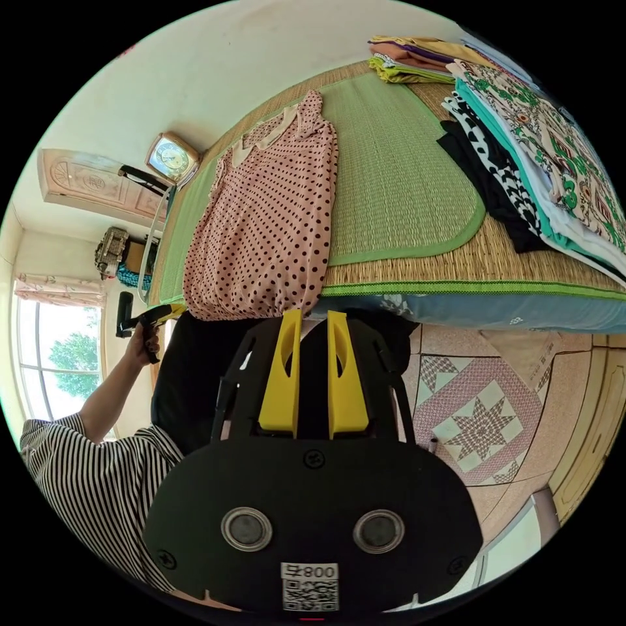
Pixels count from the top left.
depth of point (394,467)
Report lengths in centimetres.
4.1
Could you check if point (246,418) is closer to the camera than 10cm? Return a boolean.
true
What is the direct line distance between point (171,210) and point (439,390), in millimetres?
1830
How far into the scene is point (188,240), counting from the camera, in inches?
22.8
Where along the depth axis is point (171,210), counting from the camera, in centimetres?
90.2
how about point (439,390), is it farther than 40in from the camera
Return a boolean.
false
